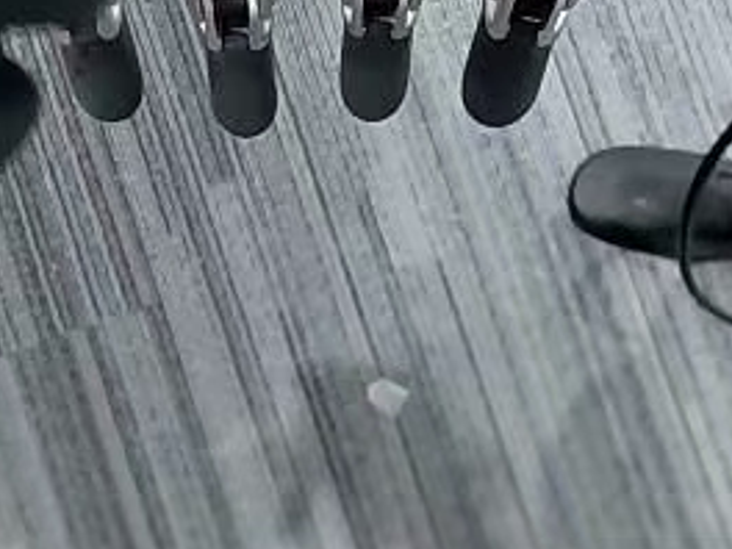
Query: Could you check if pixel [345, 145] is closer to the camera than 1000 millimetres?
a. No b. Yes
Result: b
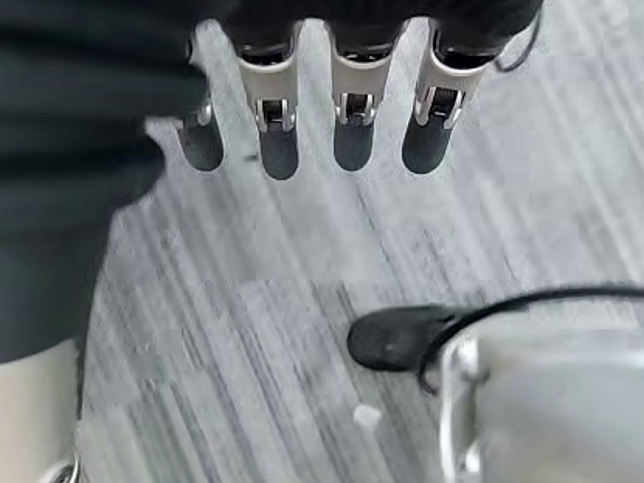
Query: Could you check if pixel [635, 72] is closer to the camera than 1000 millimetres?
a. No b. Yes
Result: b
